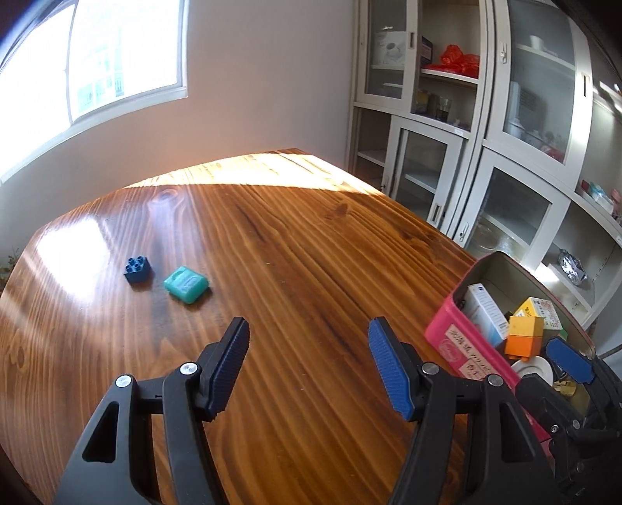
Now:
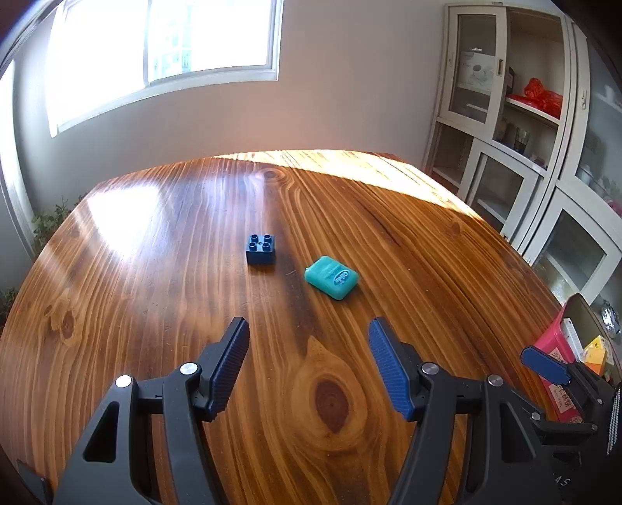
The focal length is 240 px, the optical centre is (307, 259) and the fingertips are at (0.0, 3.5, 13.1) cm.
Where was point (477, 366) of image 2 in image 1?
[337, 356]
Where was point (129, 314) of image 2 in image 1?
[55, 341]
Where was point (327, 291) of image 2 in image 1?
[179, 297]
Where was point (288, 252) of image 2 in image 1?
[161, 268]
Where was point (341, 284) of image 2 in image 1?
[188, 289]
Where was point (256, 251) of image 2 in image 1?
[131, 272]
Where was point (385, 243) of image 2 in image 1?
[249, 242]
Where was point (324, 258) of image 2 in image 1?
[180, 268]
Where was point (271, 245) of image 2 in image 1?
[143, 265]
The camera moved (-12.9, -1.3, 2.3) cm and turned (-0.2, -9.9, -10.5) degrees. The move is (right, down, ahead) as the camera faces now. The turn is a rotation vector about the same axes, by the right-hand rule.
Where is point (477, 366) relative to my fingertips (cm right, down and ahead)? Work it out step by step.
Same point in image 1: (337, 356)
Lens distortion: too large to triangulate
Depth ≈ 18.3 cm
Right of the camera ≈ 17.6 cm
Down from the camera ≈ 11.1 cm
From the fingertips = (right, down, depth) - fingertips = (17.6, 11.1, 18.3) - (0.0, 3.5, 13.1) = (17.6, 7.6, 5.2) cm
Between the fingers? no
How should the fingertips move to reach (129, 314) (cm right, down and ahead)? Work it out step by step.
Same point in image 1: (55, 341)
Lens distortion: too large to triangulate
Depth ≈ 20.7 cm
Right of the camera ≈ -19.7 cm
Down from the camera ≈ 6.0 cm
From the fingertips = (right, down, depth) - fingertips = (-19.7, 6.0, 20.7) - (0.0, 3.5, 13.1) = (-19.7, 2.5, 7.6) cm
Between the fingers? no
